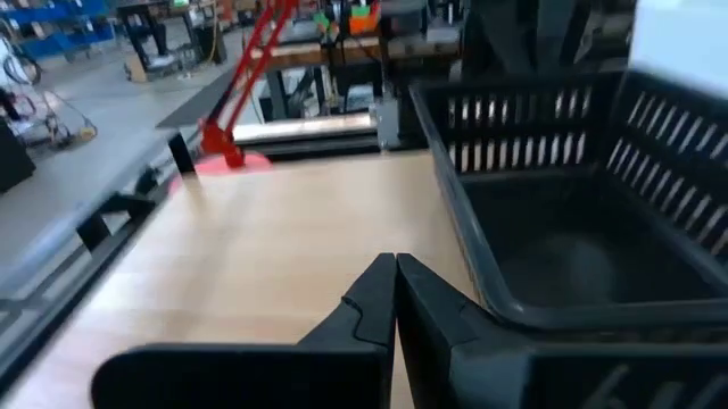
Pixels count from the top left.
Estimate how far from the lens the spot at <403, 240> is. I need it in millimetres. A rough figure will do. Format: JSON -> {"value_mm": 167}
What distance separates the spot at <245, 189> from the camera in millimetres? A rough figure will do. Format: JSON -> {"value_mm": 218}
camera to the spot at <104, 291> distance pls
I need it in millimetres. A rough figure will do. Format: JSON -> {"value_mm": 158}
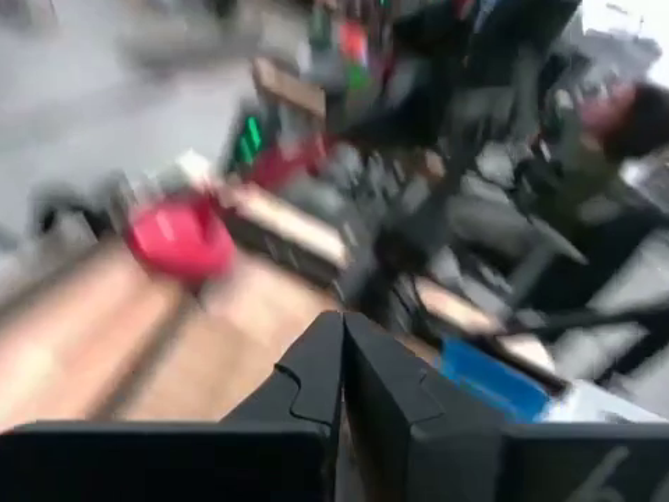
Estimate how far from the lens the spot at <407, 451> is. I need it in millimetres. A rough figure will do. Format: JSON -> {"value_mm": 61}
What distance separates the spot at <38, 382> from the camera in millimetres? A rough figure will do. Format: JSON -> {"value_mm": 398}
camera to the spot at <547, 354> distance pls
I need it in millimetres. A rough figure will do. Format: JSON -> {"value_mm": 780}
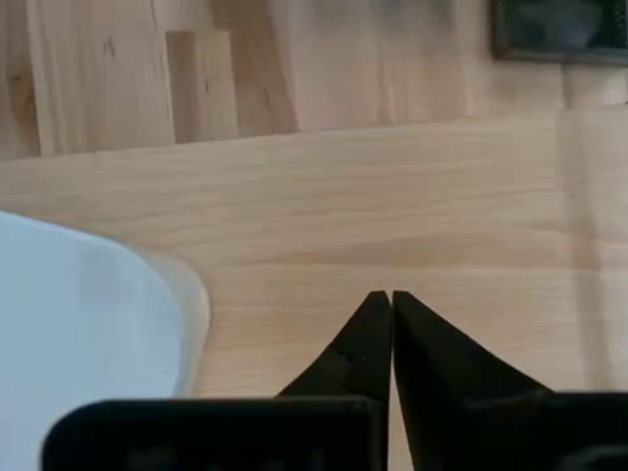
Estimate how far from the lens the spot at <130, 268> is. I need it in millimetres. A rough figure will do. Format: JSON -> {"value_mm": 168}
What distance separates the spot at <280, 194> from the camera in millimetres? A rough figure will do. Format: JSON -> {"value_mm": 172}
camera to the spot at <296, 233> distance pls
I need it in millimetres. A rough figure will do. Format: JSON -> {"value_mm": 172}
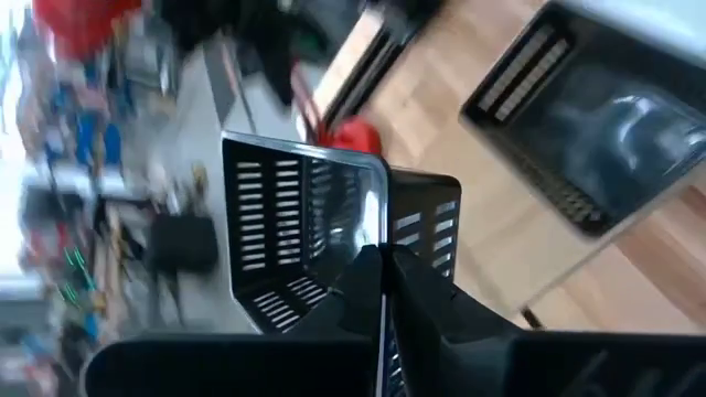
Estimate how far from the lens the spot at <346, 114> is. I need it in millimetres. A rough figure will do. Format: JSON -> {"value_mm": 766}
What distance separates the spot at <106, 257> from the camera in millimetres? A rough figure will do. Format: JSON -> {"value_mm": 3406}
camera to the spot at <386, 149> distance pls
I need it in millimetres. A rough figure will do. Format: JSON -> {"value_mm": 668}
